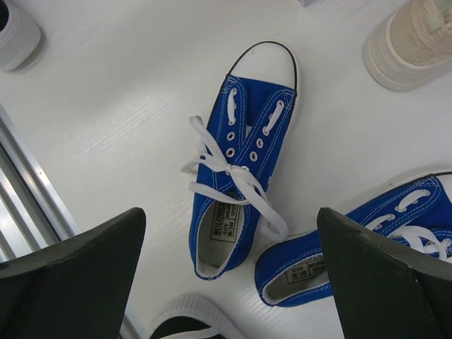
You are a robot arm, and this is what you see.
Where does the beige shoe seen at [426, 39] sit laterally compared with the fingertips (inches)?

6.9 in right

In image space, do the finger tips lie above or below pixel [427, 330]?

above

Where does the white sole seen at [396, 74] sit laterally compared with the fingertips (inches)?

6.7 in right

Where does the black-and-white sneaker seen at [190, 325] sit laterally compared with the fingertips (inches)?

1.6 in left

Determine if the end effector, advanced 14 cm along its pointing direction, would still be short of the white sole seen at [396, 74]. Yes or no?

yes

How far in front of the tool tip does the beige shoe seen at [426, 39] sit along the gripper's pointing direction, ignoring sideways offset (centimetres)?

around 18.1 cm

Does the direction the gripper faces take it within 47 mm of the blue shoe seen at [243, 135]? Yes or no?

no

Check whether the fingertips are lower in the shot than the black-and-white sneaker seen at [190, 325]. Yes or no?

no

